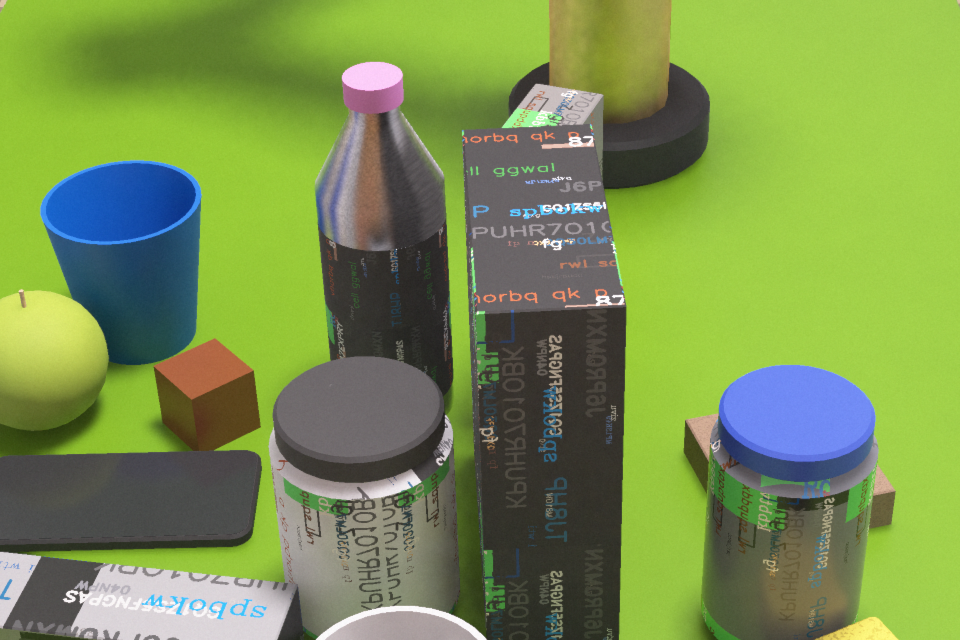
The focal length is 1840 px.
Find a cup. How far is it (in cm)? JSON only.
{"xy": [132, 273], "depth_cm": 101.5}
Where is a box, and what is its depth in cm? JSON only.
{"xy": [545, 382], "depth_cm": 77.0}
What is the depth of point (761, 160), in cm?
123.2
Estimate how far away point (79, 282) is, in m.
1.03
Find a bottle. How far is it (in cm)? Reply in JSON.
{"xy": [384, 234], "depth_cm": 92.7}
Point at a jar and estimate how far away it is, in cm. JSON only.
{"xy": [365, 490], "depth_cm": 80.8}
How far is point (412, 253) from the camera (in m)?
0.94
